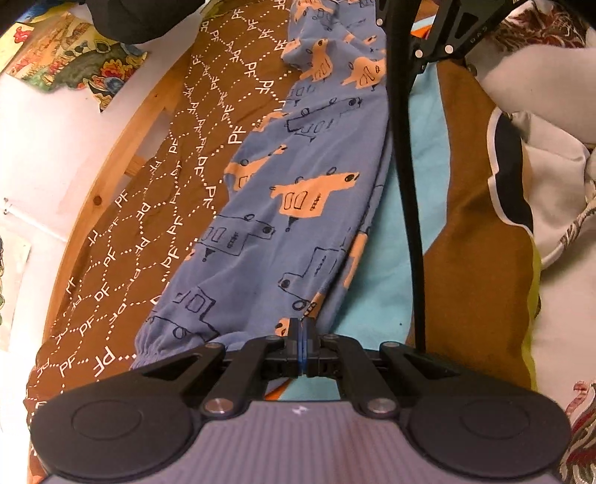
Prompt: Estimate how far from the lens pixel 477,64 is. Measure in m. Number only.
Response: 0.133

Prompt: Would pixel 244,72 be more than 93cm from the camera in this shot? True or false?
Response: False.

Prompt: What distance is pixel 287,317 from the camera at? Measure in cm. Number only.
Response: 17.4

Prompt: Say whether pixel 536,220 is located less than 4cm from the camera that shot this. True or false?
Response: False.

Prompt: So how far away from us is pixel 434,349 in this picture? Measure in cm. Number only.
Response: 10.2

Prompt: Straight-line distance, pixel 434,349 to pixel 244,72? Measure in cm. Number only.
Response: 49.3

